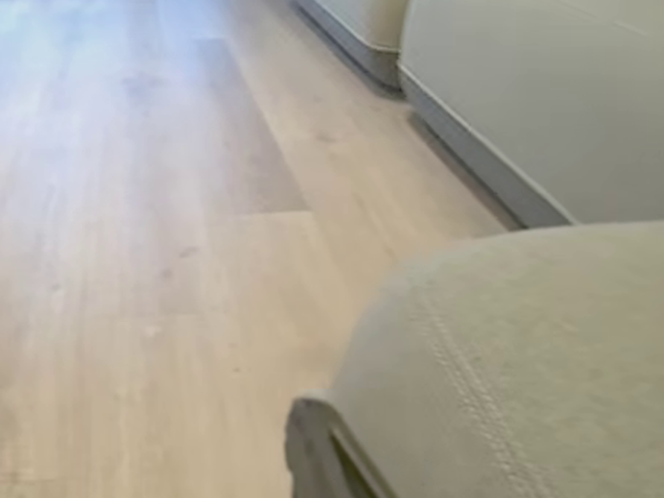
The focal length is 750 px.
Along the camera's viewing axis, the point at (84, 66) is 215.0 cm out.
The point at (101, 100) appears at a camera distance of 187.6 cm.
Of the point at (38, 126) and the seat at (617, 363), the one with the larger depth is the point at (38, 126).
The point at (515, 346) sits 41.5 cm from the camera.
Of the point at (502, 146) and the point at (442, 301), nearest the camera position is the point at (442, 301).
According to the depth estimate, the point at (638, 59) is 100.9 cm from the camera.
